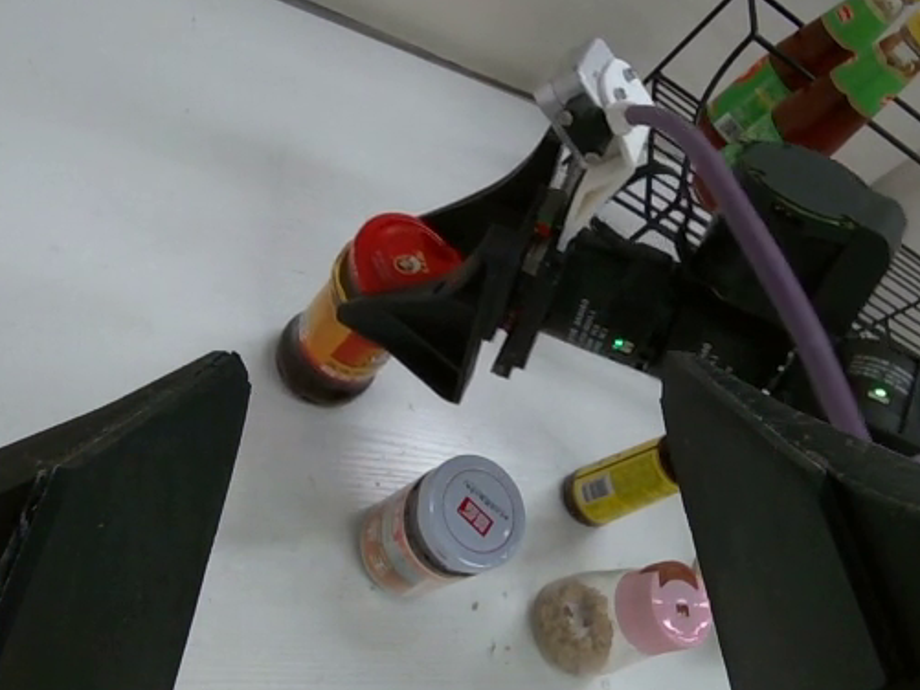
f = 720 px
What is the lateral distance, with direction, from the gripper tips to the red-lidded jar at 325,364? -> The horizontal offset in the image from the tool tip to the red-lidded jar at 325,364 is 3.3 inches to the left.
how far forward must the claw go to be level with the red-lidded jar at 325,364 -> Projected onto the approach axis, the distance from the fingertips to the red-lidded jar at 325,364 comes to 5.8 inches.
